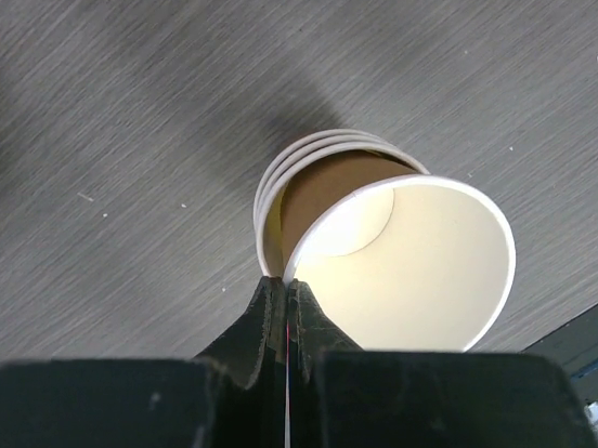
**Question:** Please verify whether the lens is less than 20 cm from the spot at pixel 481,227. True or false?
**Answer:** True.

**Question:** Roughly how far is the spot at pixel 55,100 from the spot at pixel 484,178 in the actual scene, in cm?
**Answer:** Approximately 30.1 cm.

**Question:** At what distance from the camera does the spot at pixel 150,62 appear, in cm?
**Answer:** Approximately 26.8 cm.

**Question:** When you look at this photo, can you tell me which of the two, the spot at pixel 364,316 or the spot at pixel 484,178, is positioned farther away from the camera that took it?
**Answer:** The spot at pixel 484,178.

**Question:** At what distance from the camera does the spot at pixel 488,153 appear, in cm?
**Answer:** Approximately 31.0 cm.

